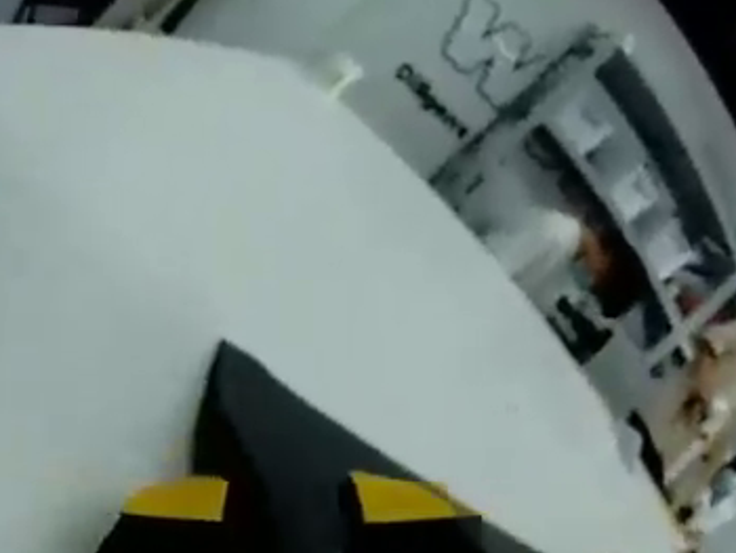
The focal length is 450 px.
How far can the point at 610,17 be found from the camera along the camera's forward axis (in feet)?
6.84

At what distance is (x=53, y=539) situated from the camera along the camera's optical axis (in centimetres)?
7.0

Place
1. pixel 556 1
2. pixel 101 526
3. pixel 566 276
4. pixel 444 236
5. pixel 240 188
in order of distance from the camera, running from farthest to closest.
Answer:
pixel 556 1 → pixel 566 276 → pixel 444 236 → pixel 240 188 → pixel 101 526

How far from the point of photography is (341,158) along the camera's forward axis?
1.680ft

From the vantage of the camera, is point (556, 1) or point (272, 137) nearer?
point (272, 137)

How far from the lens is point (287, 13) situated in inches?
78.72

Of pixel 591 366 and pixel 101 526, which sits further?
pixel 591 366

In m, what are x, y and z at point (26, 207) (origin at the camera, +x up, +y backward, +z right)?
(0.026, -0.124, -0.120)

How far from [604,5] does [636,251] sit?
1474 mm

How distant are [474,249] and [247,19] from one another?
6.248ft

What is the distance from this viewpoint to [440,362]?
32.3cm

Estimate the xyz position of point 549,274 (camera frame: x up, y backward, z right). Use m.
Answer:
(0.008, -1.444, 0.628)

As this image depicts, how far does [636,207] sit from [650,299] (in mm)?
883

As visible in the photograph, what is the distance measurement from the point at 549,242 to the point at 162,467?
1.42 m

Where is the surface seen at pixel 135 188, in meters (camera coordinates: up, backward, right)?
(0.042, -0.183, -0.106)

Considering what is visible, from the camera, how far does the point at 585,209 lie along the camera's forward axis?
100.79 inches

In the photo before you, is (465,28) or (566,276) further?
(465,28)

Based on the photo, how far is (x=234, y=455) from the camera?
0.13 m

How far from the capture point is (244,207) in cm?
25.1

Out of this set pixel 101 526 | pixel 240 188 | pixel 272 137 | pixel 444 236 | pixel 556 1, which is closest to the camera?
pixel 101 526

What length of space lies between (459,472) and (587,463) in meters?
0.40

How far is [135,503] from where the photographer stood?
78 mm

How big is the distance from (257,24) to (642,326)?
309.9 cm
